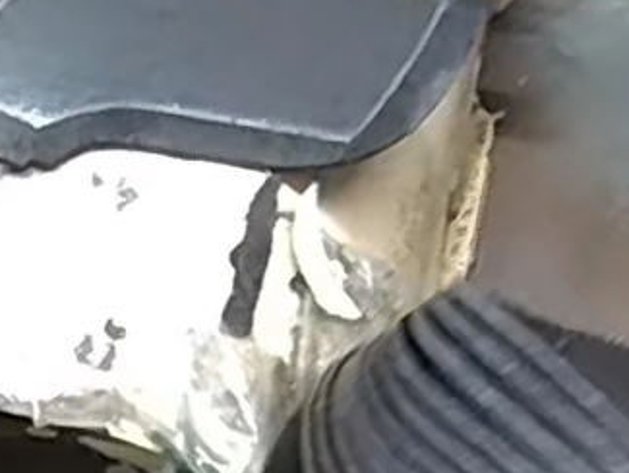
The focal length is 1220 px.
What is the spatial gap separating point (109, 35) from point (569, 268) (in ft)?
0.664

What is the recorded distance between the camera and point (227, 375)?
0.791ft

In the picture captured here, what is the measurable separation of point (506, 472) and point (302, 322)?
0.105 metres

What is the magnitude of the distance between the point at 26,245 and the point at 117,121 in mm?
36

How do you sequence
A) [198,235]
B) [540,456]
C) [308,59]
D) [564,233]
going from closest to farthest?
[540,456] < [198,235] < [308,59] < [564,233]

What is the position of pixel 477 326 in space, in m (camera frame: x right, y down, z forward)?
(0.022, 0.012, 0.168)

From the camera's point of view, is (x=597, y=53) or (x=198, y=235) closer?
(x=198, y=235)

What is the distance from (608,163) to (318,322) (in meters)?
0.227

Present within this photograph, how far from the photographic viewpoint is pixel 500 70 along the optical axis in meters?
0.473

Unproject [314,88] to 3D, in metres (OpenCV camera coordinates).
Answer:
(0.000, -0.033, 0.280)

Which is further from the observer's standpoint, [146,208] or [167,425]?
[146,208]

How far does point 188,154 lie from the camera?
269 millimetres

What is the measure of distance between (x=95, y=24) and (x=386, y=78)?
69 mm

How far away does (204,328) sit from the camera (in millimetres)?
244

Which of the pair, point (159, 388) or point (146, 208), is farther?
point (146, 208)

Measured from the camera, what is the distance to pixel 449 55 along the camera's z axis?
28.2 centimetres

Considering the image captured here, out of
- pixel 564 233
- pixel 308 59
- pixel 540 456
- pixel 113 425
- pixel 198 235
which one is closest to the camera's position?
pixel 540 456

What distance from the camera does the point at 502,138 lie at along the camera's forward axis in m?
0.456

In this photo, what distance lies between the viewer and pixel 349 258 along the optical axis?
0.877ft

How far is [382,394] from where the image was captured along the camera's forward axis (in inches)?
6.75

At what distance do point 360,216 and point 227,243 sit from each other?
42mm

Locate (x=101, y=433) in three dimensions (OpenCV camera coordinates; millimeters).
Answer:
(-41, 38, 231)

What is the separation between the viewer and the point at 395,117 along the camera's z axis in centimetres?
27.2
